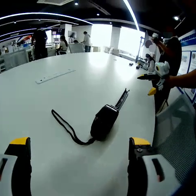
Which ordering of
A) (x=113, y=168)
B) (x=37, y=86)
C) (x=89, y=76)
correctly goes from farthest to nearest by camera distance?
(x=89, y=76)
(x=37, y=86)
(x=113, y=168)

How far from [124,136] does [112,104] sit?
0.490 feet

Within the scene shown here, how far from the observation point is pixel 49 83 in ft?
1.271

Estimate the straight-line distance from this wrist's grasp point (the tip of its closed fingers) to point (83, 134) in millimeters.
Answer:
118

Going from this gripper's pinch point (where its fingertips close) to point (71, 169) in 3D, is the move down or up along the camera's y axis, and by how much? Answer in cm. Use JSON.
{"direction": "down", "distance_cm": 10.1}

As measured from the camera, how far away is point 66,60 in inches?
31.02

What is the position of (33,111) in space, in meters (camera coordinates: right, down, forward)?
(-0.218, 0.045, 0.236)

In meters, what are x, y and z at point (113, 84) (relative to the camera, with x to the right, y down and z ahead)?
(0.097, -0.082, 0.514)

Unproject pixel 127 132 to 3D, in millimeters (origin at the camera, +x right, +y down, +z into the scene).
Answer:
(100, 110, 258)

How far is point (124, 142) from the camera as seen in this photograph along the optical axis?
0.226 meters

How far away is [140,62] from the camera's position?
56.63 inches

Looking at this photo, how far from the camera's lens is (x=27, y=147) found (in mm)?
59

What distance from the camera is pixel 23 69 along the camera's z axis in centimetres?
51.0

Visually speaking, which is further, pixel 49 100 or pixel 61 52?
pixel 61 52

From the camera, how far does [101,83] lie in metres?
0.492

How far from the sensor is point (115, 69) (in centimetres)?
80.3

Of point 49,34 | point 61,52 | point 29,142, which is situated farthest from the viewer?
point 49,34

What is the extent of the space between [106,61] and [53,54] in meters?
2.720

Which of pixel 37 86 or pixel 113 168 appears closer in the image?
pixel 113 168

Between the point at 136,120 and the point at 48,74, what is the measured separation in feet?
1.830

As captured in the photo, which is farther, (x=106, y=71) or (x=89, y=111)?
(x=106, y=71)

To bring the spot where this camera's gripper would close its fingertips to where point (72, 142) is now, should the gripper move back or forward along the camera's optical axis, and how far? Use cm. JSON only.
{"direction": "forward", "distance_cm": 8.2}

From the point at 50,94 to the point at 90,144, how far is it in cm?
25.8

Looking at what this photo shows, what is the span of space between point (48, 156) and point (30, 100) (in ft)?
0.776

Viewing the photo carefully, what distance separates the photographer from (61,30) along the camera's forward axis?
2.584 metres

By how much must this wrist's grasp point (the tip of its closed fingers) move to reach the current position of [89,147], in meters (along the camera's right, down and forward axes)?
(-0.003, 0.067, 0.082)

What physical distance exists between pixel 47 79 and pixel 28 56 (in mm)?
2849
